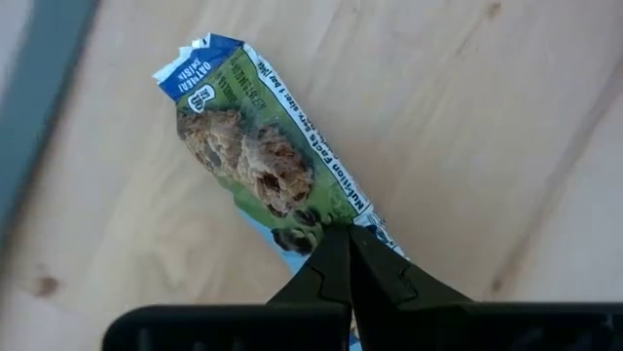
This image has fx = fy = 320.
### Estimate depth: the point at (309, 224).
0.107 m.

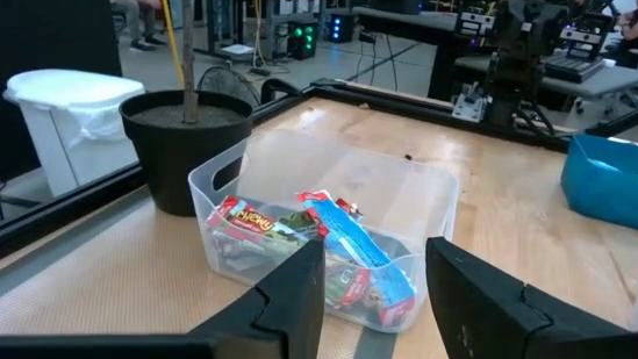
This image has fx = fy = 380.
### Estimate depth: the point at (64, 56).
1.947 m.

